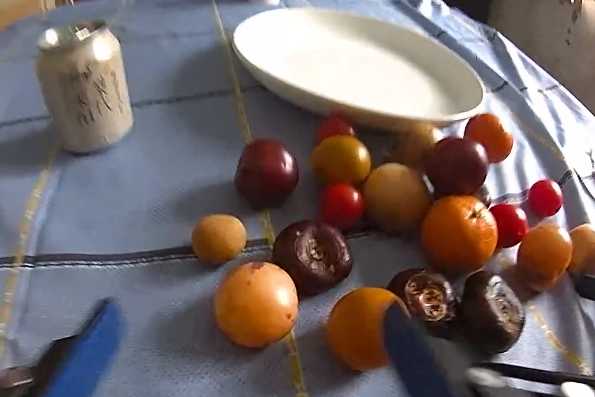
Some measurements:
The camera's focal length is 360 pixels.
depth reading for the pale orange fruit (inches)	6
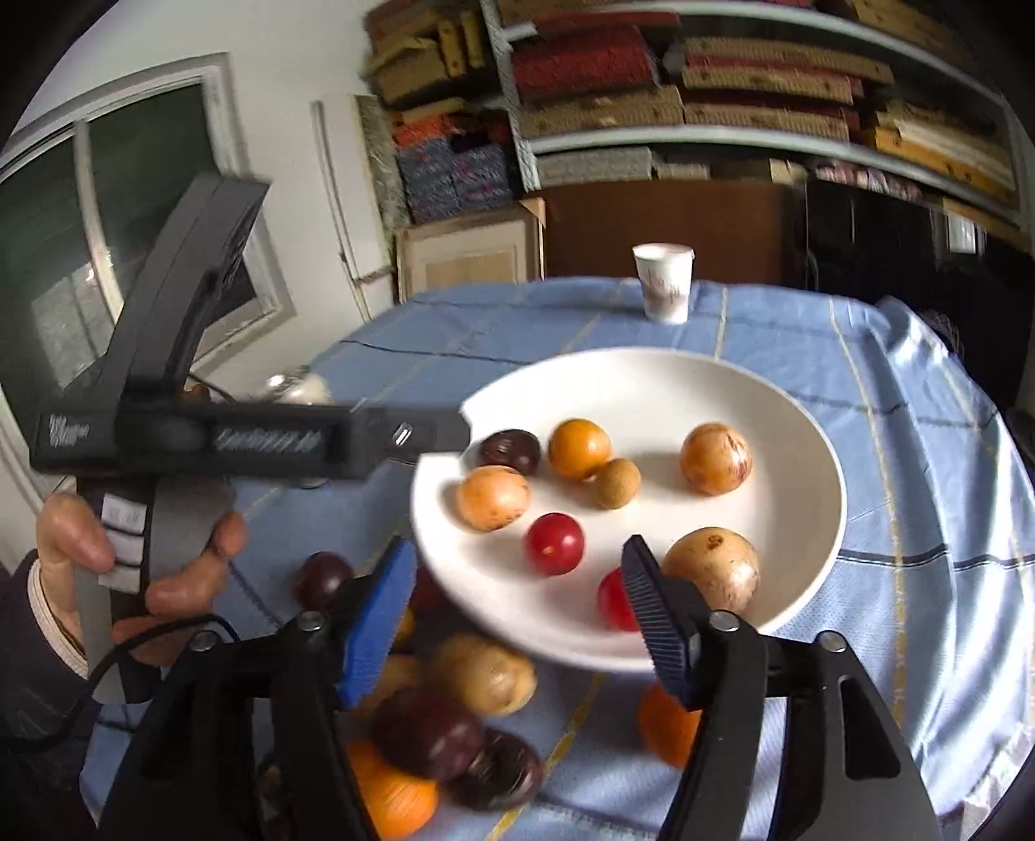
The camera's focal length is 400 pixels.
depth reading for the white plate (inches)	12
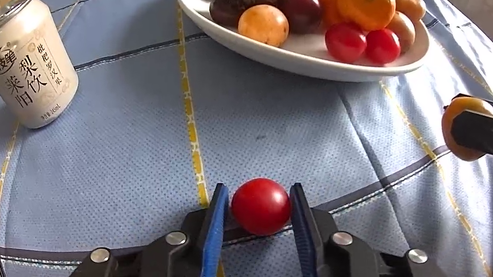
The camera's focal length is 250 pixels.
depth reading for the red cherry tomato (inches)	4
